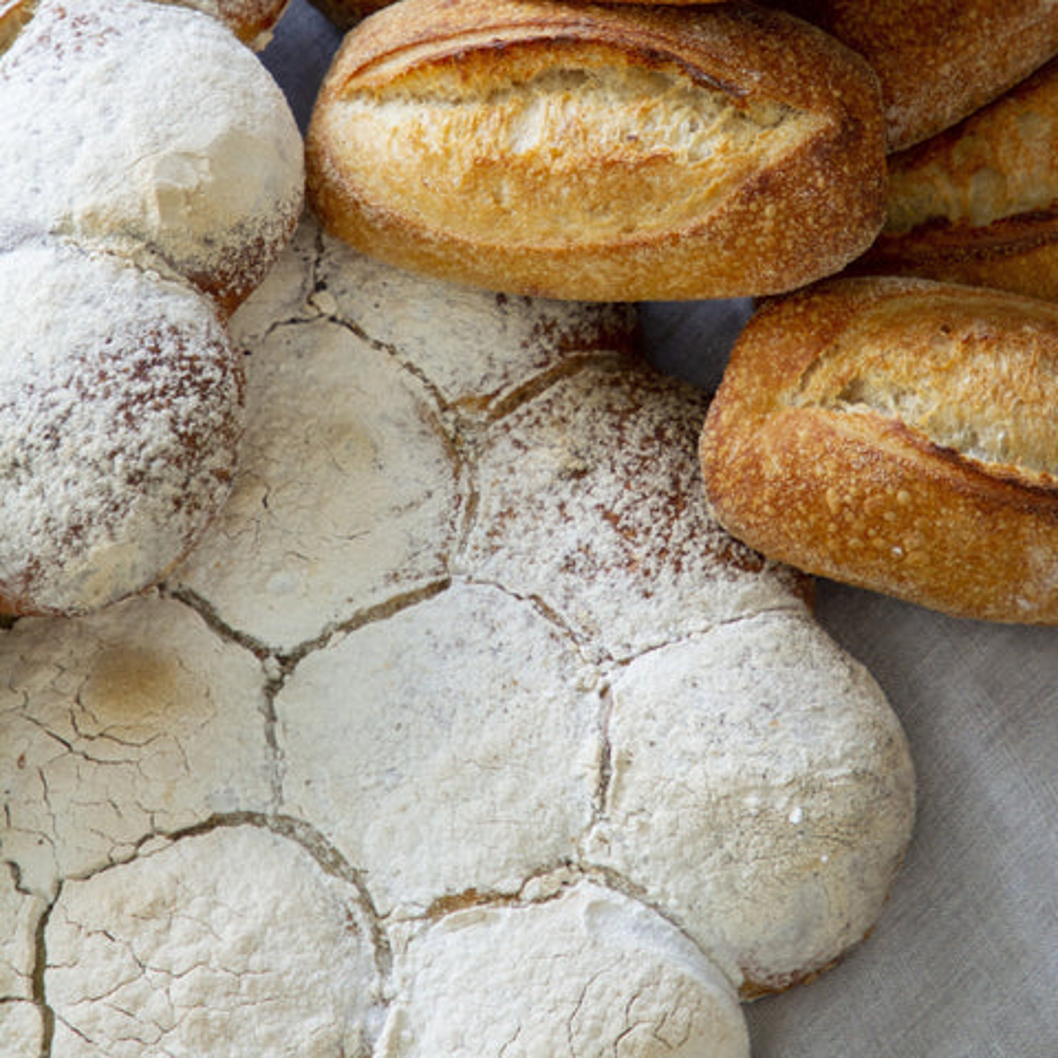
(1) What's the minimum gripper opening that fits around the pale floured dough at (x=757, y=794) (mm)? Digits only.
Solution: 73
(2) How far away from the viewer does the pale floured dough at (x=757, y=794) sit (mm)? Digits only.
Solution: 390
